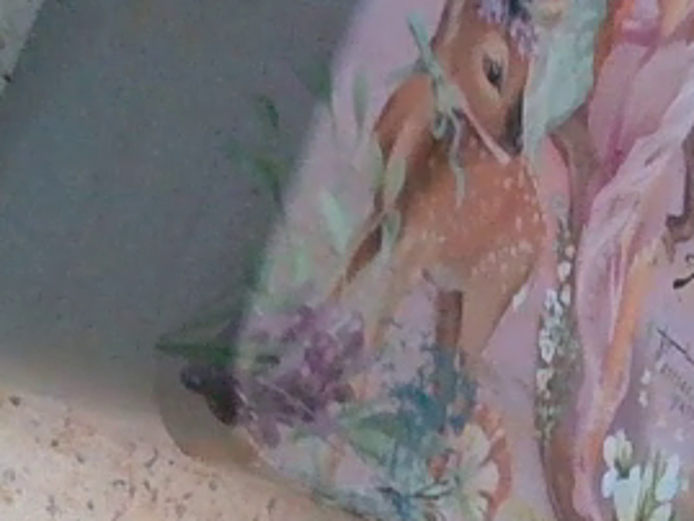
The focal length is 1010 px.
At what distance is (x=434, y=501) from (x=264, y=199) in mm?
54

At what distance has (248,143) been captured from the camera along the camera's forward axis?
5.12 inches

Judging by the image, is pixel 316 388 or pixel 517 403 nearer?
pixel 316 388

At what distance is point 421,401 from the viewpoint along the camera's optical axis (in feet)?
0.47

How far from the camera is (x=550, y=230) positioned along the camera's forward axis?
0.544 feet

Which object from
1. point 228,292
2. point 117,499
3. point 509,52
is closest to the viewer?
point 228,292

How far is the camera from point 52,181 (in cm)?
15.9

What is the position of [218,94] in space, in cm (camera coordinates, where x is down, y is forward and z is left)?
(-2.3, 13.9, 1.8)

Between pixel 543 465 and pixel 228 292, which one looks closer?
pixel 228 292

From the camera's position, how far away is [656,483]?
0.675 feet

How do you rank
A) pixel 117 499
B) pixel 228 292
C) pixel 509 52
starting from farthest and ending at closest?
pixel 117 499 → pixel 509 52 → pixel 228 292

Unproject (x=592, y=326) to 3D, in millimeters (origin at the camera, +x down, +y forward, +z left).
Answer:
(12, 179, -43)

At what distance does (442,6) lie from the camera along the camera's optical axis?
141 mm

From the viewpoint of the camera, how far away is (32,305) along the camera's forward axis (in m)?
0.15

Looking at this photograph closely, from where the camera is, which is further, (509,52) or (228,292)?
(509,52)

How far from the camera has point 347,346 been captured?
0.13 meters

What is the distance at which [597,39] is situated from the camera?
173mm

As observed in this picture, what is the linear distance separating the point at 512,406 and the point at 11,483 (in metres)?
0.10

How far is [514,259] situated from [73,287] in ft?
0.22

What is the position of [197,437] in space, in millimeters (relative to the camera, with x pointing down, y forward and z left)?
(22, 122, 18)

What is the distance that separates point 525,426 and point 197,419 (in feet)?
0.21

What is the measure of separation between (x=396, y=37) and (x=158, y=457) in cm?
11.9
